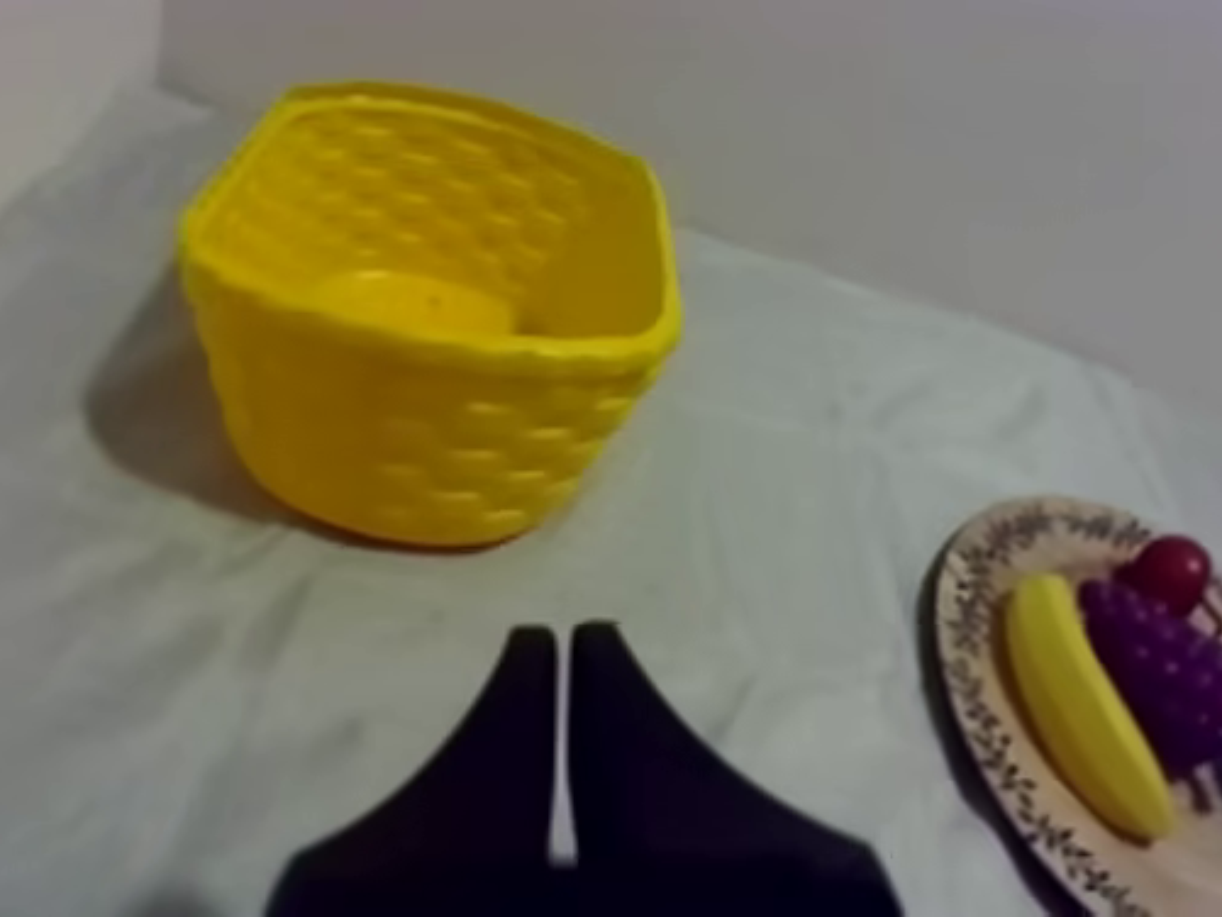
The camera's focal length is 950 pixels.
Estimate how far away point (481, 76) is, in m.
0.63
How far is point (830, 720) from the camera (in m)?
0.36
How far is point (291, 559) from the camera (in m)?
0.36
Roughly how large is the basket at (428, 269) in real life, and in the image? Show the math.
Physical size ≈ 17.8 cm
Opposite edges: (181, 230), (640, 394)
Size in pixels = √((640 - 181)² + (394 - 230)²) = 487 px
